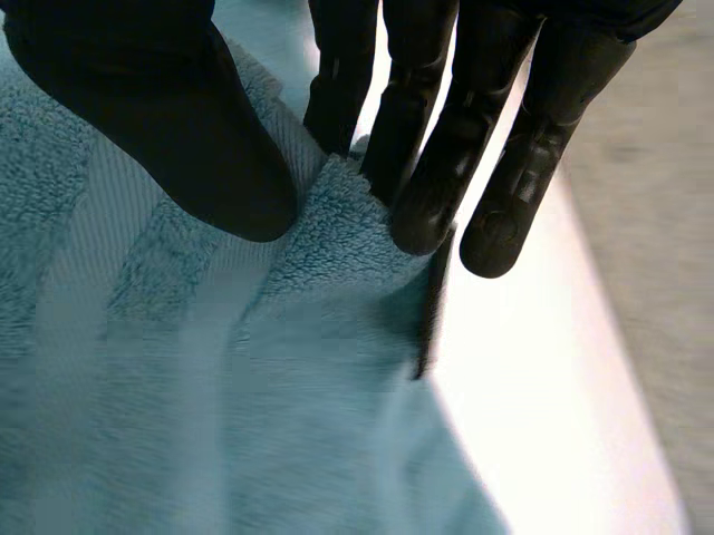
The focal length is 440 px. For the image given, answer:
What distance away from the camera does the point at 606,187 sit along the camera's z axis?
52.2 cm

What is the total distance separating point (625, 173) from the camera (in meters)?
0.51

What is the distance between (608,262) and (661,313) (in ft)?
0.28

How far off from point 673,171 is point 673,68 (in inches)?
4.25

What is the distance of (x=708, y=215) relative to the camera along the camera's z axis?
459 mm

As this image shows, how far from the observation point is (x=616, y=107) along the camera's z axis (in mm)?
505

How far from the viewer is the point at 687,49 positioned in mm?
453

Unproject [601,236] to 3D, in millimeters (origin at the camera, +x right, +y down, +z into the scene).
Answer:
(284, -31, 499)

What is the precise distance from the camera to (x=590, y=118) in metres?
0.53

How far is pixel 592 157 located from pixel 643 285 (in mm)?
163

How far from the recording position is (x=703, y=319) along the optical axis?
0.47m

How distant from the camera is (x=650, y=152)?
19.18 inches

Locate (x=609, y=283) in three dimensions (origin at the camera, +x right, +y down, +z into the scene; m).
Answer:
(0.285, 0.022, 0.485)

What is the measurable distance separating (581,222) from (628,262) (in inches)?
4.14

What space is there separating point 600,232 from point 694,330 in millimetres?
145

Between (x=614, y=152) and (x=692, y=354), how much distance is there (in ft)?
0.80

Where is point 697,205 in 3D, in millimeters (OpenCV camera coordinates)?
(368, -62, 465)

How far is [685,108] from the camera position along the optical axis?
1.511 ft
